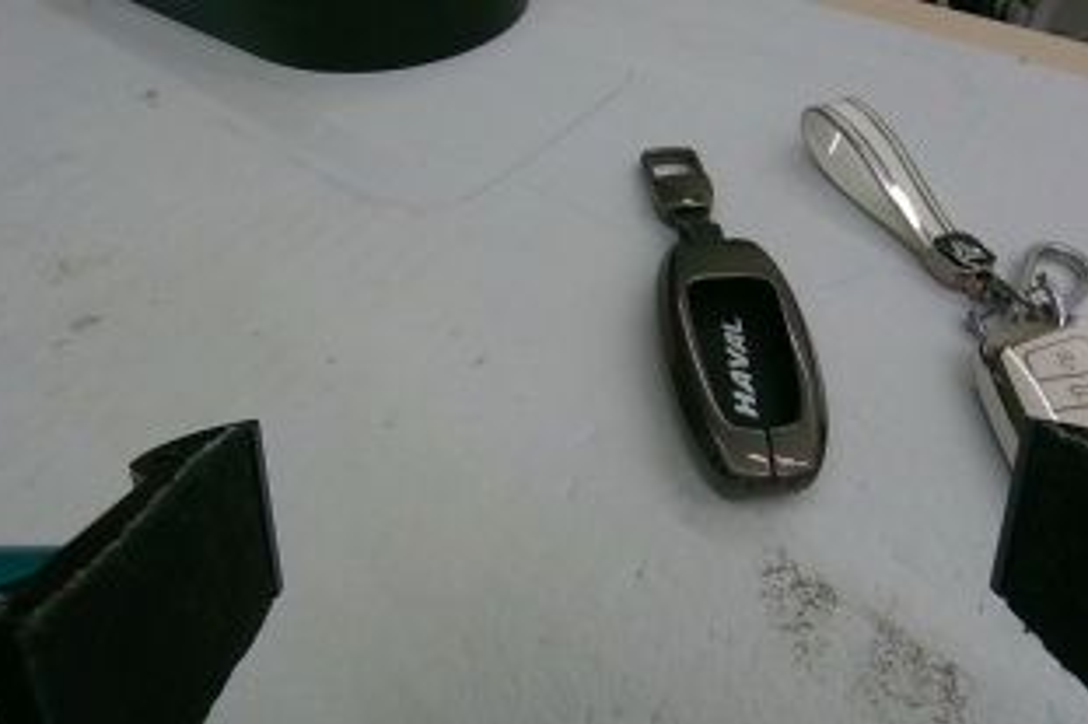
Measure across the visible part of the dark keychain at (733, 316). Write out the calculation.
Actual size ≈ 3.6 cm
Edge pixels: (663, 336), (791, 300)
Size in pixels = √((791 − 663)² + (336 − 300)²) = 133 px
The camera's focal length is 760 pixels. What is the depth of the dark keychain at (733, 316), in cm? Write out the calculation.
Depth = focal length × actual size / size in pixels = 760 × 3.6 / 133 = 20.6 cm
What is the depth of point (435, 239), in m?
0.26
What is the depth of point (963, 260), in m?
0.23
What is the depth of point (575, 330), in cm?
23.1
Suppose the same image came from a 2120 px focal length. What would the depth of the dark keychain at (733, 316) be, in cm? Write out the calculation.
Depth = focal length × actual size / size in pixels = 2120 × 3.6 / 133 = 57.4 cm
